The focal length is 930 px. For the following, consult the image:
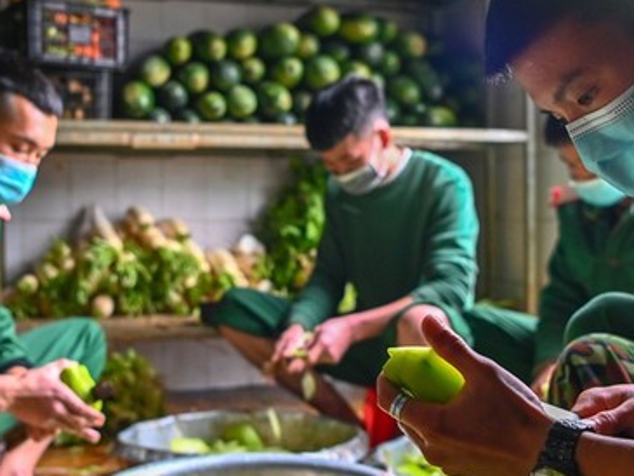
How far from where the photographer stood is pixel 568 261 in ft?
10.2

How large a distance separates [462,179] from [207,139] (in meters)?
1.23

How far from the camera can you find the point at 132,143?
13.3ft

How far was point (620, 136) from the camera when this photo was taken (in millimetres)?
1405

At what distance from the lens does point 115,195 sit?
15.6 feet

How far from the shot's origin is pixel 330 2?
4956mm

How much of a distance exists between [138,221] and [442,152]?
1678 millimetres

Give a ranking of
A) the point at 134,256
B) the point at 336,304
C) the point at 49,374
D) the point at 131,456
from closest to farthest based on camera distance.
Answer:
the point at 49,374 → the point at 131,456 → the point at 336,304 → the point at 134,256

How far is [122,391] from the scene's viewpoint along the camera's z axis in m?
3.82

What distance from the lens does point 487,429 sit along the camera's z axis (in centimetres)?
120

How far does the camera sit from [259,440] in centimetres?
310

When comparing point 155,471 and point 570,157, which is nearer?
point 155,471

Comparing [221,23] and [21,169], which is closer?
[21,169]

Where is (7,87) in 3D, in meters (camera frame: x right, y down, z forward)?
(-0.78, -0.38, 2.35)

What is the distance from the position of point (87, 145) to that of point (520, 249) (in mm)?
2131

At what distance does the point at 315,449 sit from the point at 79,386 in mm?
1021

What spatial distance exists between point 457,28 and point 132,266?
2.12 metres

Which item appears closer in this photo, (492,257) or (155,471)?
(155,471)

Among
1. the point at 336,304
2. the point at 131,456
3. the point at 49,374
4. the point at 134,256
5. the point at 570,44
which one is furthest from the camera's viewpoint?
the point at 134,256

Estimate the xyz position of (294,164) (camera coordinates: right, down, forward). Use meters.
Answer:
(-0.12, -0.39, 4.87)

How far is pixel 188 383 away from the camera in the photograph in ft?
16.0

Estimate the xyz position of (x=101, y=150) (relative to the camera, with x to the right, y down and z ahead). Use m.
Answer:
(-1.08, -0.44, 4.66)

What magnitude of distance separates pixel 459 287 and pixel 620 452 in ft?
7.08
